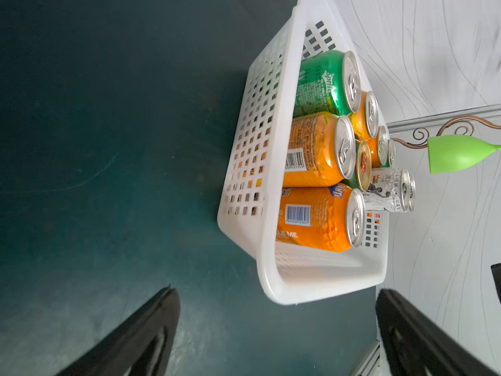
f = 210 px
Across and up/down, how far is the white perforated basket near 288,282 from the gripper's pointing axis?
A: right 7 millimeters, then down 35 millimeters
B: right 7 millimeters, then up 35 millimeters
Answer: A
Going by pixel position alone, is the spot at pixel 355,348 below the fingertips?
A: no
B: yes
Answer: B
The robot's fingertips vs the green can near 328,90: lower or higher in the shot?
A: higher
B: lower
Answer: B
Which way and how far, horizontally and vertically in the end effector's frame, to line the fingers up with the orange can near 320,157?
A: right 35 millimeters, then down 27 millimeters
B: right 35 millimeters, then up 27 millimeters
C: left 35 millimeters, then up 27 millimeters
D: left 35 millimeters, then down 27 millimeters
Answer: B
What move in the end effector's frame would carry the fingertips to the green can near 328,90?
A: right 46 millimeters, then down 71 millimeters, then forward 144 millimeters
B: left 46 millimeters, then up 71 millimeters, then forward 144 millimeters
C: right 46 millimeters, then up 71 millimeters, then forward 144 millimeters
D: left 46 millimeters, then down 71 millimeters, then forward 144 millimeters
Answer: C
